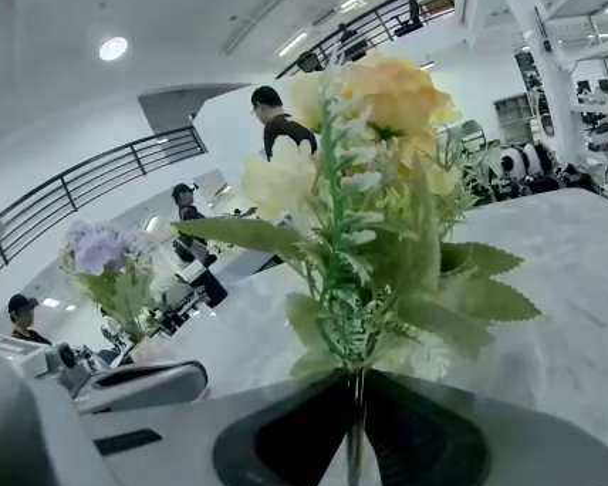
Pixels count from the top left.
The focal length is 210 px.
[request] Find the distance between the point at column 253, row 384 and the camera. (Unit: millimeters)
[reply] Approx. 261 mm.
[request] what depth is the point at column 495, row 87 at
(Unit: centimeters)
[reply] Approx. 303.4 cm.
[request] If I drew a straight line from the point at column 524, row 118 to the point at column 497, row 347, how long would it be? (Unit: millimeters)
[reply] Approx. 6156 mm.
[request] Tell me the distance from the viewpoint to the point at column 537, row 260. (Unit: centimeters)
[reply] Approx. 15.2 cm.
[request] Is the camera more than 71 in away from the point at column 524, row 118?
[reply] Yep.
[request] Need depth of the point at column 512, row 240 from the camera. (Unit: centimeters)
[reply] Approx. 20.5 cm.
